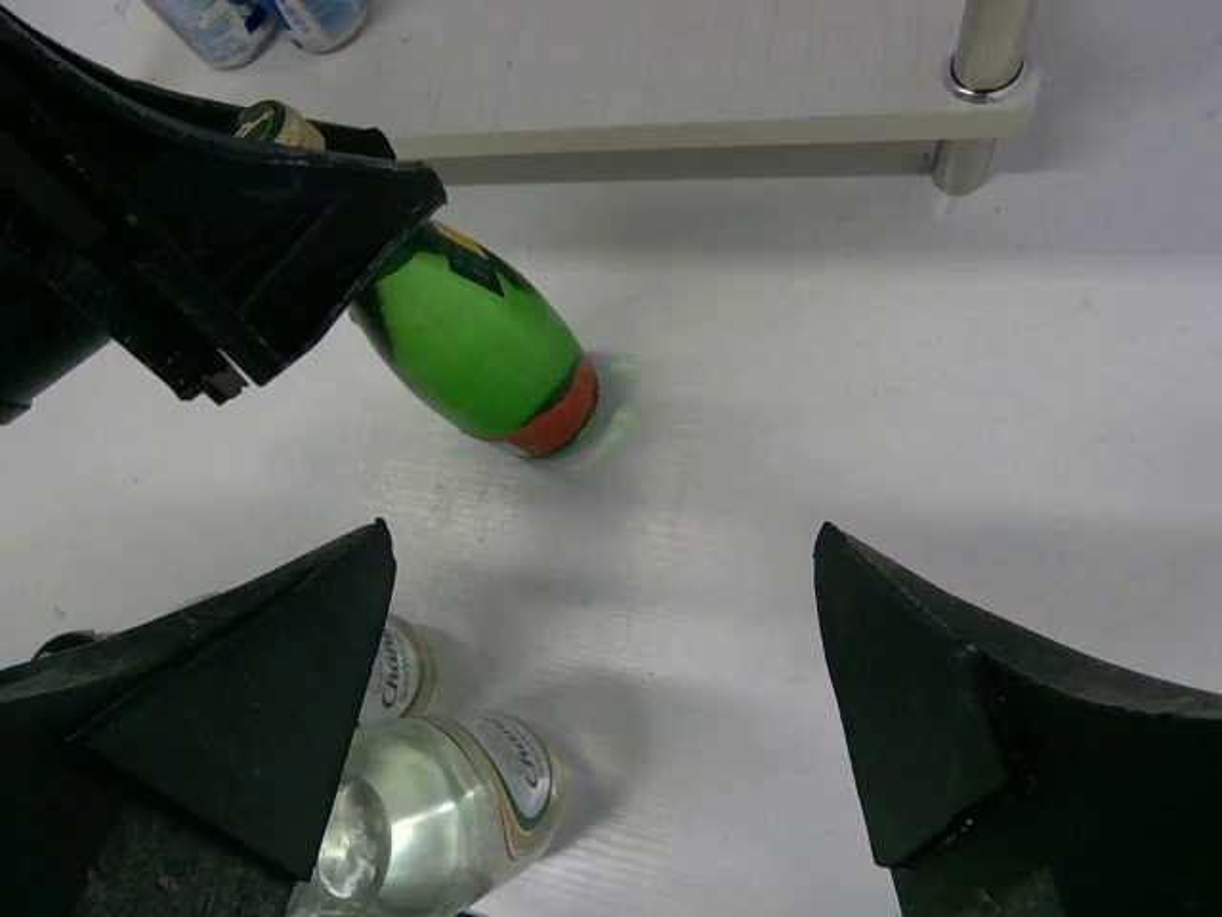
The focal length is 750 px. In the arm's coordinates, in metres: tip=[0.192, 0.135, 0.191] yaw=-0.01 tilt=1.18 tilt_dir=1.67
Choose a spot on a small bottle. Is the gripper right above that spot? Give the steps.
Small bottle: pixel (447, 803)
Where the gripper would land: (736, 617)
Error right in the image ≈ -0.074 m
Error up in the image ≈ -0.062 m
Image right, in the arm's axes = (cos(yaw), sin(yaw)) = (cos(-0.01), sin(-0.01)) = (1.000, -0.010)
Image up, in the arm's axes = (-sin(yaw), cos(yaw)) = (0.010, 1.000)
Move = error right * image right + error up * image up = -0.074 * (1.000, -0.010) + (-0.062) * (0.010, 1.000) = (-0.075, -0.061) m
Target = tip + move = (0.192, 0.135) + (-0.075, -0.061) = (0.117, 0.074) m
Length of the move = sqrt((-0.075)^2 + (-0.061)^2) = 0.097 m
Lined up (within 0.02 m)? 0.097 >= 0.02, so no
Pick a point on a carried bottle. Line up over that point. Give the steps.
Carried bottle: pixel (472, 339)
Where the gripper would land: (736, 617)
Error right in the image ≈ -0.080 m
Error up in the image ≈ 0.095 m
Image right, in the arm's axes = (cos(yaw), sin(yaw)) = (cos(-0.01), sin(-0.01)) = (1.000, -0.010)
Image up, in the arm's axes = (-sin(yaw), cos(yaw)) = (0.010, 1.000)
Move = error right * image right + error up * image up = -0.080 * (1.000, -0.010) + 0.095 * (0.010, 1.000) = (-0.079, 0.096) m
Target = tip + move = (0.192, 0.135) + (-0.079, 0.096) = (0.113, 0.231) m
Length of the move = sqrt((-0.079)^2 + 0.096^2) = 0.124 m
Lined up already (within 0.02 m)? 0.124 >= 0.02, so no
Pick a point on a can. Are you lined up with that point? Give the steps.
Can: pixel (226, 33)
Where the gripper would land: (736, 617)
Error right in the image ≈ -0.244 m
Error up in the image ≈ 0.300 m
Image right, in the arm's axes = (cos(yaw), sin(yaw)) = (cos(-0.01), sin(-0.01)) = (1.000, -0.010)
Image up, in the arm's axes = (-sin(yaw), cos(yaw)) = (0.010, 1.000)
Move = error right * image right + error up * image up = -0.244 * (1.000, -0.010) + 0.300 * (0.010, 1.000) = (-0.241, 0.302) m
Target = tip + move = (0.192, 0.135) + (-0.241, 0.302) = (-0.049, 0.437) m
Length of the move = sqrt((-0.241)^2 + 0.302^2) = 0.386 m
Lined up (within 0.02 m)? 0.386 >= 0.02, so no
